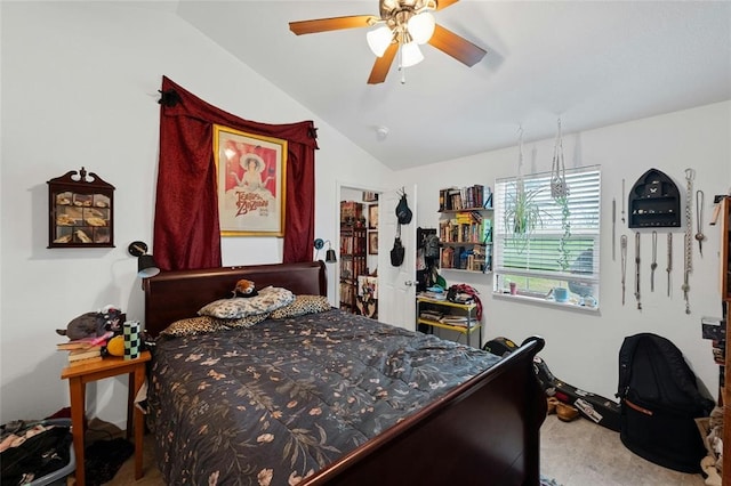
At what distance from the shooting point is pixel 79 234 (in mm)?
2195

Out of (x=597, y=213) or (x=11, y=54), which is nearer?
(x=11, y=54)

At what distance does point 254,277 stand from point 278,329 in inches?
29.2

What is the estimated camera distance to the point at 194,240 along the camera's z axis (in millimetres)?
2697

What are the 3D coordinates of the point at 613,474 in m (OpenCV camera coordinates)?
(1.56, 1.45, 1.98)

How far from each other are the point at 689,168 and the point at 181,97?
3.99 meters

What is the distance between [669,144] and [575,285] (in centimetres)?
133

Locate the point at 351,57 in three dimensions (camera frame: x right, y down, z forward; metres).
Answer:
(-0.12, -1.51, 2.55)

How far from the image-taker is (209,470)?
1036 mm

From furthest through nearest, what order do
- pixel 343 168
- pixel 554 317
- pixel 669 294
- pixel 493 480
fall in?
pixel 343 168, pixel 554 317, pixel 669 294, pixel 493 480

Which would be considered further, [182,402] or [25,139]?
[25,139]

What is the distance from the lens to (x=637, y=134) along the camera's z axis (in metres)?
2.53

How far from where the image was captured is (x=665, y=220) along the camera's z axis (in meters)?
2.37

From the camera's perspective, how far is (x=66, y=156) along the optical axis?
2.19 metres

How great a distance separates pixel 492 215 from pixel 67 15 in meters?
3.95

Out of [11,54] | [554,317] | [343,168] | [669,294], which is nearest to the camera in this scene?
[11,54]

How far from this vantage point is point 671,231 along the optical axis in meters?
2.39

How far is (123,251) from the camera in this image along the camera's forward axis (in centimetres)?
242

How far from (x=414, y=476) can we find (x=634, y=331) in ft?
8.48

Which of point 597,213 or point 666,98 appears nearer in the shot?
point 666,98

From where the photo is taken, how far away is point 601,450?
2.21 metres

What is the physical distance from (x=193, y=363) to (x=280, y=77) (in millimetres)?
2651

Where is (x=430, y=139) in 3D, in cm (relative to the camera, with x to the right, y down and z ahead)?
(71, -114, 346)
